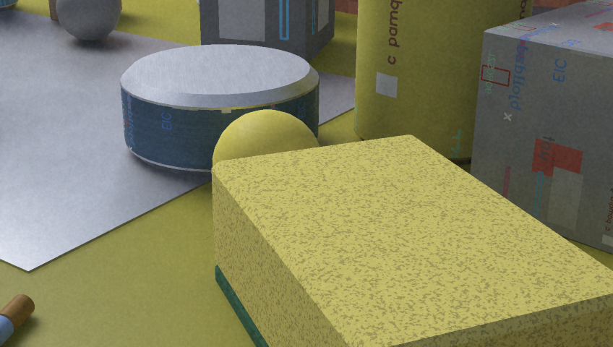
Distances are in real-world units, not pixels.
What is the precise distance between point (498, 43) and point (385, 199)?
0.311 ft

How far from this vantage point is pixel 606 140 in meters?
0.274

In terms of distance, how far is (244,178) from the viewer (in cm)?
24.0

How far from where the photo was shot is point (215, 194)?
0.250 m

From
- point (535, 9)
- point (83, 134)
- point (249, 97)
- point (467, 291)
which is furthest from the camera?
point (535, 9)

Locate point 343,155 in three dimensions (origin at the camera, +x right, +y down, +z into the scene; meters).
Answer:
(0.011, -0.005, 0.256)

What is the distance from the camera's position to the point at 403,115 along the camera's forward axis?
1.144ft

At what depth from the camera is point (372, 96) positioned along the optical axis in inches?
14.08

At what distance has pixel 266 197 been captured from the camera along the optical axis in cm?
22.8

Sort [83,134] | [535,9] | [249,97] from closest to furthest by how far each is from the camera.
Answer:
[249,97], [83,134], [535,9]

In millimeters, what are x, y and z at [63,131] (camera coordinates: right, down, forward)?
(-112, -19, 387)

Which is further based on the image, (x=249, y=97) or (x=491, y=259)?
(x=249, y=97)

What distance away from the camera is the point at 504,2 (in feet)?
1.083

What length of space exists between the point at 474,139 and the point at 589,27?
57 mm

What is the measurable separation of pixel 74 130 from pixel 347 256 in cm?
22.6

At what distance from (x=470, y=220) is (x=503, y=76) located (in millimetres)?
95

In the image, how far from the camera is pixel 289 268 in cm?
19.6

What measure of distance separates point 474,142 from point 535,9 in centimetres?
20.0

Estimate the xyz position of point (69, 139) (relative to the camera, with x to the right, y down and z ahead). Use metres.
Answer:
(-0.106, -0.015, 0.376)

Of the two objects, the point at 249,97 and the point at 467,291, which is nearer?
the point at 467,291

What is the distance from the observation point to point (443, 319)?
174mm

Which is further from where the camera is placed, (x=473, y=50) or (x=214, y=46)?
(x=214, y=46)

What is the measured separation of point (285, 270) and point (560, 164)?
0.432 ft
